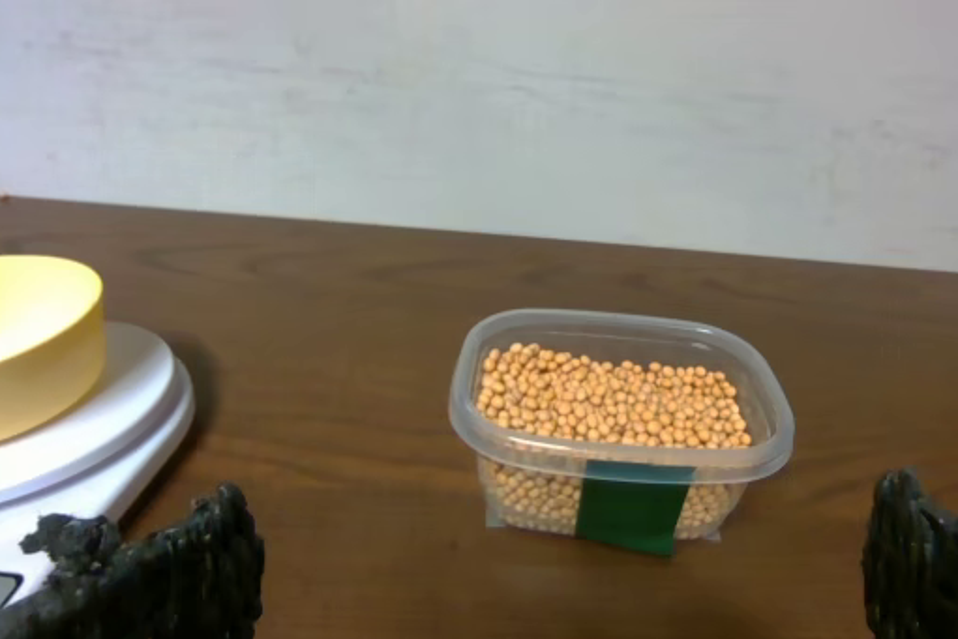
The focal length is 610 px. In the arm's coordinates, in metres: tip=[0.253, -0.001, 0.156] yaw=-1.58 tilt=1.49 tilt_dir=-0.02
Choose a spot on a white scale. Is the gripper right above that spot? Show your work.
White scale: at (75, 469)
Where the gripper would land: below the picture
Gap right in the picture ≈ -0.202 m
Gap up in the picture ≈ 0.136 m
Picture right, in the arm's axes = (cos(yaw), sin(yaw)) = (cos(-1.58), sin(-1.58)) = (-0.009, -1.000)
Picture up, in the arm's axes = (-sin(yaw), cos(yaw)) = (1.000, -0.009)
Move = gap right · picture right + gap up · picture up = -0.202 · (-0.009, -1.000) + 0.136 · (1.000, -0.009) = (0.138, 0.201) m
Goal = tip + move = (0.253, -0.001) + (0.138, 0.201) = (0.391, 0.200) m
Distance to move = √(0.138² + 0.201²) = 0.244 m
Lined up (within 0.02 m)? 0.244 ≥ 0.02, so no
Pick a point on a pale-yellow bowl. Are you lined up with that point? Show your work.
Pale-yellow bowl: at (29, 297)
Where the gripper would land: below the picture
Gap right in the picture ≈ -0.271 m
Gap up in the picture ≈ 0.220 m
Picture right, in the arm's axes = (cos(yaw), sin(yaw)) = (cos(-1.58), sin(-1.58)) = (-0.009, -1.000)
Picture up, in the arm's axes = (-sin(yaw), cos(yaw)) = (1.000, -0.009)
Move = gap right · picture right + gap up · picture up = -0.271 · (-0.009, -1.000) + 0.220 · (1.000, -0.009) = (0.222, 0.269) m
Goal = tip + move = (0.253, -0.001) + (0.222, 0.269) = (0.475, 0.268) m
Distance to move = √(0.222² + 0.269²) = 0.349 m
Lined up (within 0.02 m)? 0.349 ≥ 0.02, so no
